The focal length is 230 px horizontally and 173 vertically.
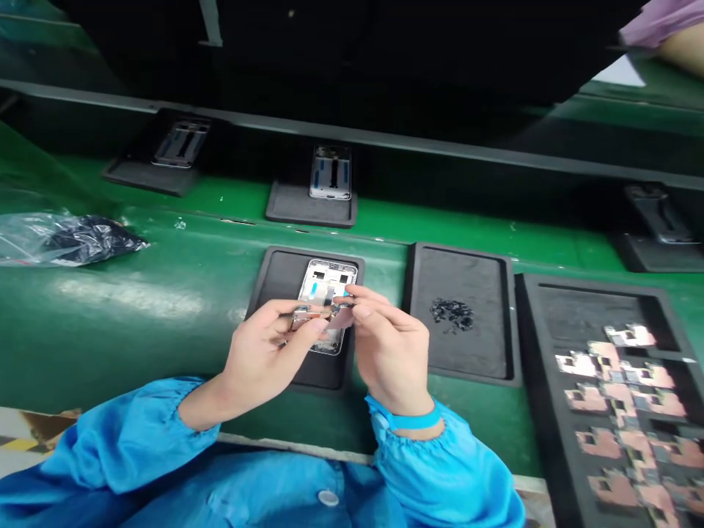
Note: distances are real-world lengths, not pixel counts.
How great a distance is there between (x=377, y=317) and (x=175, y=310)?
0.289 meters

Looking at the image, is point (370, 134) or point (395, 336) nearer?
point (395, 336)

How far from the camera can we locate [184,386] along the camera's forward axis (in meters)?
0.215

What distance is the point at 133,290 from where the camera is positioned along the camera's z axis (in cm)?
27.8

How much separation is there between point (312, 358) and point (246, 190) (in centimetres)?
38.3

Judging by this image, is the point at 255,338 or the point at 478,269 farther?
the point at 478,269

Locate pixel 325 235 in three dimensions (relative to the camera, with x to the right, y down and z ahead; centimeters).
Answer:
(-4.6, -6.7, 39.8)

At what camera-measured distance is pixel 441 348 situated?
0.382 metres

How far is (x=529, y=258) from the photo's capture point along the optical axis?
0.528 meters

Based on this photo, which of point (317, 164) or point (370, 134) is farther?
point (370, 134)

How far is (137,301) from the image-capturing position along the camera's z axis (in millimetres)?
275

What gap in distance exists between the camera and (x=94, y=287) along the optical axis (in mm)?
262

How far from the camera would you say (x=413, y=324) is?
0.854 feet

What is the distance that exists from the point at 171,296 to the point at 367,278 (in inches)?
12.35

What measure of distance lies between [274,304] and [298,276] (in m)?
0.149

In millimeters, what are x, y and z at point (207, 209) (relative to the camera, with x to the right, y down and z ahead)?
(-251, -128, 348)

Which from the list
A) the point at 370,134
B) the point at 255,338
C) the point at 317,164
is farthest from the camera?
the point at 370,134

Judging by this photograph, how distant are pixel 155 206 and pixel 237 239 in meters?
0.169

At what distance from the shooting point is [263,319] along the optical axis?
7.40 inches

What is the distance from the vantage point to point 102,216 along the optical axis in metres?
0.255

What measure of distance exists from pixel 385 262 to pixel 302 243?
0.480 feet

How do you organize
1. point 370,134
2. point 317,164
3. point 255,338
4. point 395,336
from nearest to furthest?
point 255,338, point 395,336, point 317,164, point 370,134

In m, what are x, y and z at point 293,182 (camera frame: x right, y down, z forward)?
(-0.105, -0.202, 0.404)
